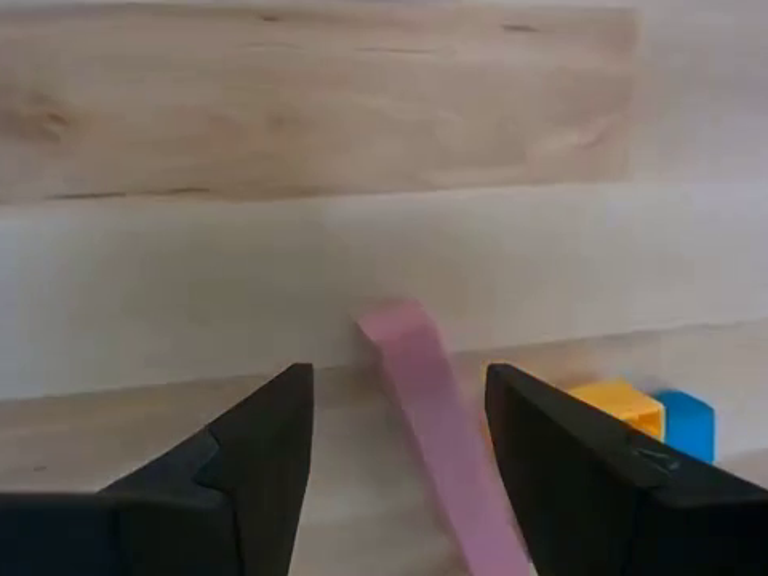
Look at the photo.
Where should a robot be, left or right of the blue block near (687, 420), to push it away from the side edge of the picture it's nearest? right
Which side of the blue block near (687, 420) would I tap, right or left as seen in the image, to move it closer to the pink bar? right
